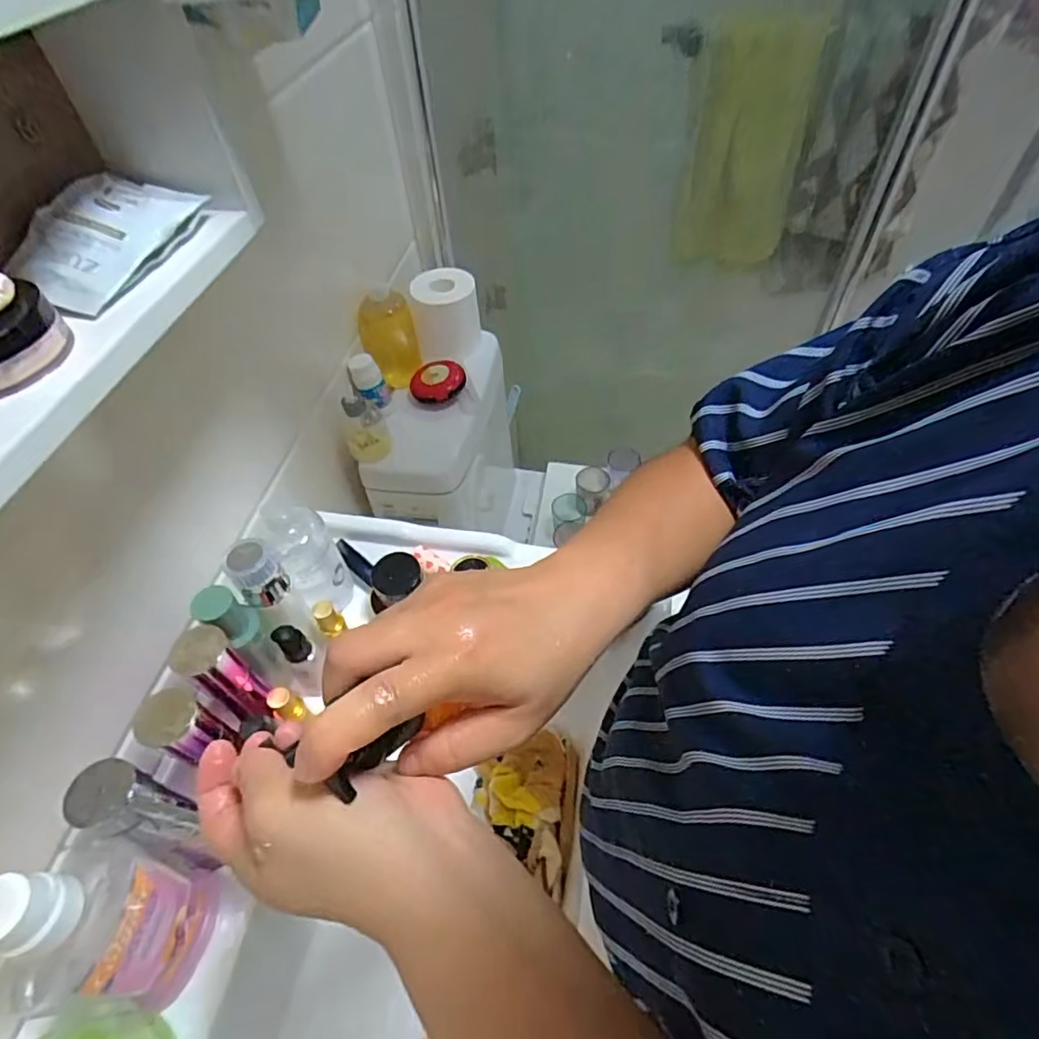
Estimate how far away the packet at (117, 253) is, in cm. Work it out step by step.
Edges: (56, 308), (194, 193)
Real size ≈ 11.1 cm
Size in the image = √((194 - 56)² + (308 - 193)²) = 180 px
Focal length ≈ 580 px
Depth = focal length × real size / size in the image = 580 × 11.1 / 180 = 35.8 cm
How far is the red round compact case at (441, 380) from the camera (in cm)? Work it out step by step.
Edges: (409, 382), (466, 382)
Real size ≈ 8.6 cm
Size in the image = 466 - 409 = 57 px
Depth = focal length × real size / size in the image = 580 × 8.6 / 57 = 87.5 cm
